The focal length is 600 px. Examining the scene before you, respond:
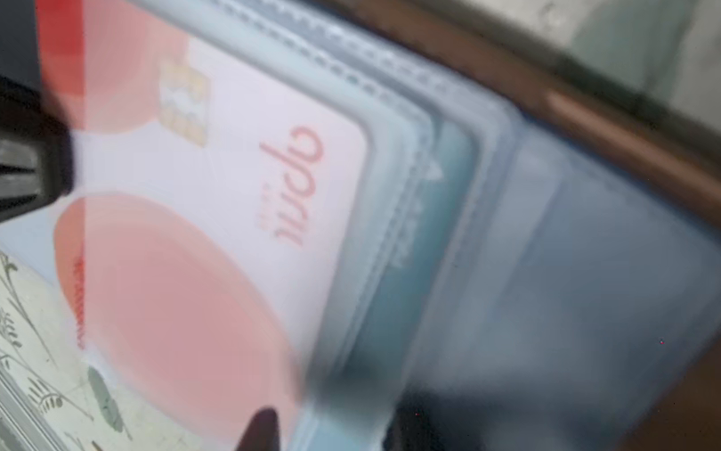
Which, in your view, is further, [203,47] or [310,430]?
[310,430]

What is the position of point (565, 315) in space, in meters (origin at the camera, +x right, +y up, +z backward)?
(0.023, -0.009, -0.071)

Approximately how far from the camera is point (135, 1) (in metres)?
0.075

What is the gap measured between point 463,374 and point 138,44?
6.0 cm

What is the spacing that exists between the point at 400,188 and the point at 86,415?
178 millimetres

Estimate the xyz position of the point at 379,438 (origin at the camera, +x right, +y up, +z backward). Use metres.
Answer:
(0.003, -0.029, -0.099)

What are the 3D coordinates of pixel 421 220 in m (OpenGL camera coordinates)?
(0.007, 0.001, -0.072)

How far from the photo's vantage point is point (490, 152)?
64 millimetres

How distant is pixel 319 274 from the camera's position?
8.4 centimetres

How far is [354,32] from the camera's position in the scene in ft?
0.210

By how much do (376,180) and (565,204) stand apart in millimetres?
21

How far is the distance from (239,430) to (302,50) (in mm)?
73

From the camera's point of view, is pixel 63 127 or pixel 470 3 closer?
pixel 470 3

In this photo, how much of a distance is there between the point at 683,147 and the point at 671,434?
0.107ft

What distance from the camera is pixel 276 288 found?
0.090 meters

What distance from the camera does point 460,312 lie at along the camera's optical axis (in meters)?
0.077

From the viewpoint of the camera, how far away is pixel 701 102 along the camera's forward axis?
0.185 ft

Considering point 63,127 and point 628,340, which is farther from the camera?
point 63,127

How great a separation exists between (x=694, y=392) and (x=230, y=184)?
0.060 meters

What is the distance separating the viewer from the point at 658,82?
58 millimetres

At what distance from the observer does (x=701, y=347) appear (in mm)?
65
